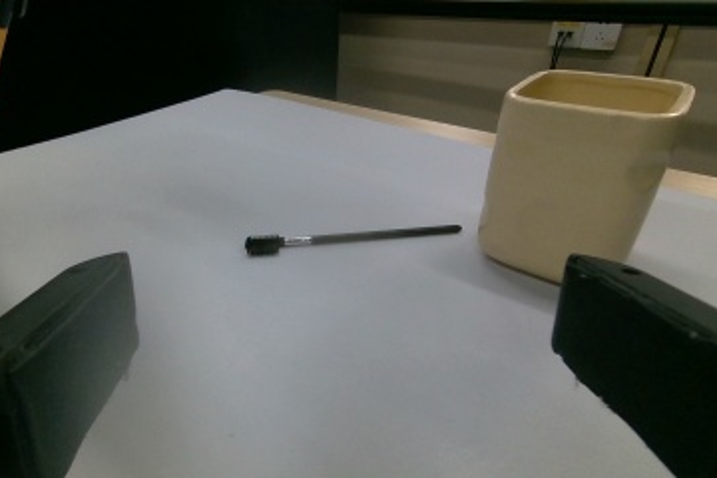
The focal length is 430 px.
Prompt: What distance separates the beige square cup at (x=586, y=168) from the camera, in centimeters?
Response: Its depth is about 22.2 centimeters.

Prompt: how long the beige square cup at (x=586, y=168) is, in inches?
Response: Maybe 5.2 inches.

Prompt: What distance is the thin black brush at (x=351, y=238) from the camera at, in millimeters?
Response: Around 323 millimeters.

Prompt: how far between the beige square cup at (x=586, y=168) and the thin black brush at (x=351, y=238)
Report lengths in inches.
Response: It comes to 6.1 inches.

